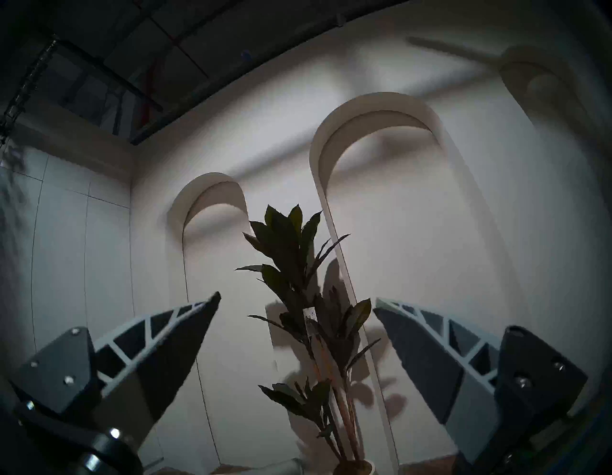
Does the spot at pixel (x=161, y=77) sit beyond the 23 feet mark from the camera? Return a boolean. False
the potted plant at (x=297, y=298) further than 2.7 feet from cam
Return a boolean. True
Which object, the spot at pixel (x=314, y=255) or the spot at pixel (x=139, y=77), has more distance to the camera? The spot at pixel (x=139, y=77)
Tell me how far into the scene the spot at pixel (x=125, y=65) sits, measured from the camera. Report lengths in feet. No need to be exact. 9 feet
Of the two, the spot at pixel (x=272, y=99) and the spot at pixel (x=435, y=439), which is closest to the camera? The spot at pixel (x=435, y=439)
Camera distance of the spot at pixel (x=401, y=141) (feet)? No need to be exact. 5 feet
